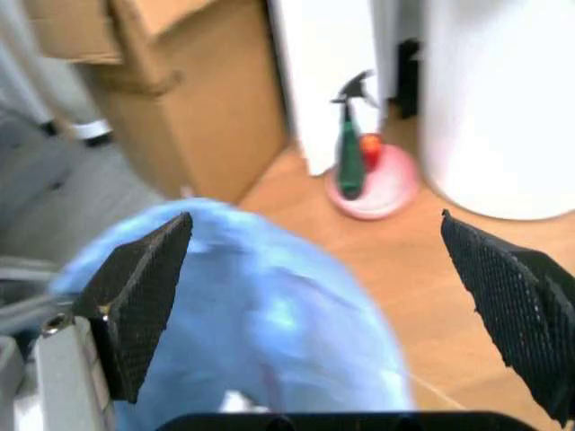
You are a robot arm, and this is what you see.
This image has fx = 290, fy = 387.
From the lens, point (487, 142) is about 53.5 centimetres away.
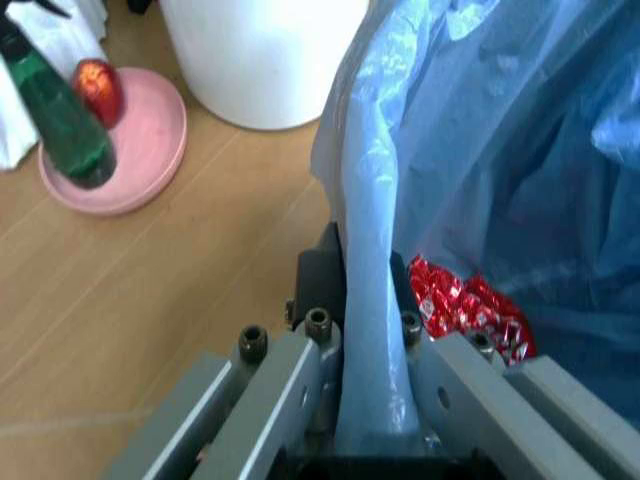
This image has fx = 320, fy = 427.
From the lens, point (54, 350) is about 41.2 centimetres away.
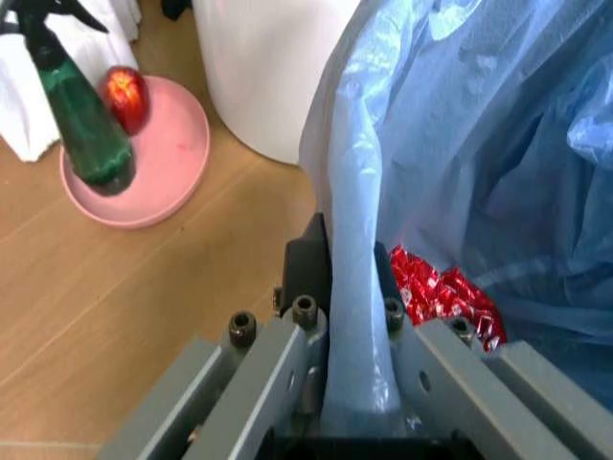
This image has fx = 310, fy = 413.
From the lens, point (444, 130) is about 19.2 centimetres away.
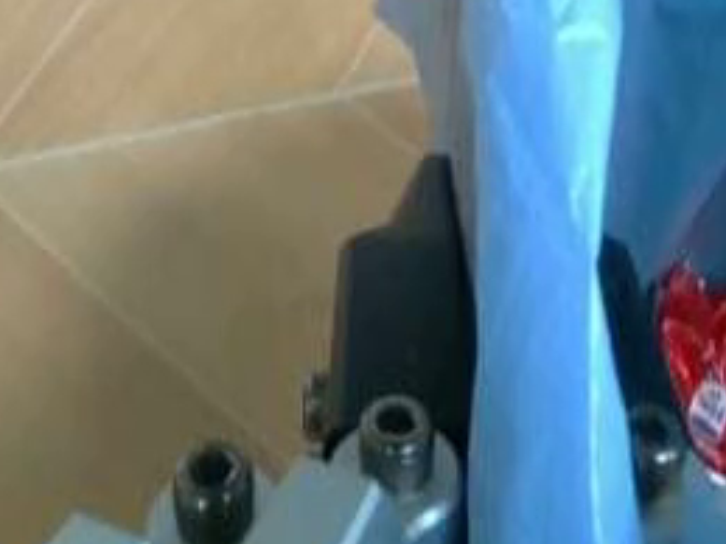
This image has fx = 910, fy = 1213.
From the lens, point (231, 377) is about 44.3 centimetres away.
